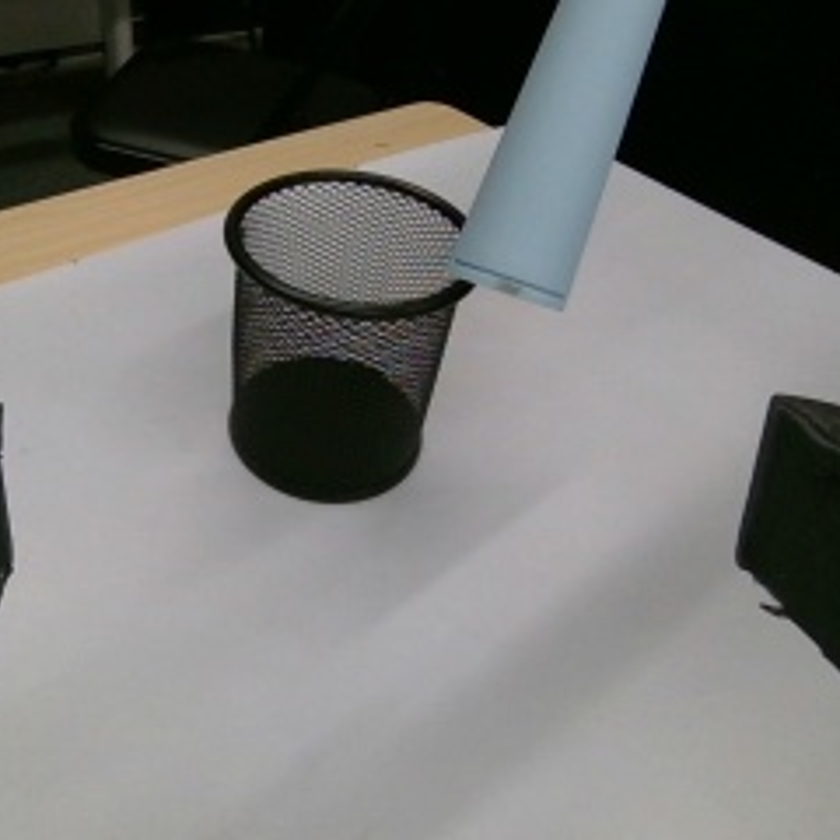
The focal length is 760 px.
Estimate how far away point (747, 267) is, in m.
0.48
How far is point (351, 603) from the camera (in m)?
0.27
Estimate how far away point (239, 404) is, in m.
0.30
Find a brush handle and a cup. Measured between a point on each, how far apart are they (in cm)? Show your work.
Brush handle: at (558, 148), depth ≈ 17.0 cm
Cup: at (344, 330), depth ≈ 24.3 cm
Gap across the image ≈ 5.7 cm
Depth gap = 24.3 − 17.0 = 7.3 cm
Distance = √(gap across the image² + depth gap²) = √(5.7² + 7.3²) = 9.3 cm
